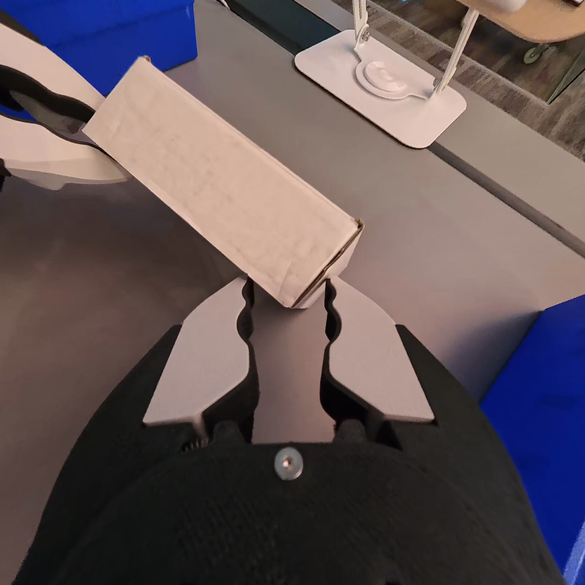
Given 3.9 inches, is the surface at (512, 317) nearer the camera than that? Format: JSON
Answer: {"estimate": false}
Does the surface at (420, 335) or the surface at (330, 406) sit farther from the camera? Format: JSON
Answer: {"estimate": "surface at (420, 335)"}
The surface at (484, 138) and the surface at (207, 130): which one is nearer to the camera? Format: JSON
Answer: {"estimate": "surface at (207, 130)"}
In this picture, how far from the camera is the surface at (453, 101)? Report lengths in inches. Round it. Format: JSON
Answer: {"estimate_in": 14}
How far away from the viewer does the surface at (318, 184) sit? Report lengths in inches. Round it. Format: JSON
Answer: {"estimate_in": 11}
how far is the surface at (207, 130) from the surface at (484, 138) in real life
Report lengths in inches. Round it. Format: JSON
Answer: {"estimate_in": 16}
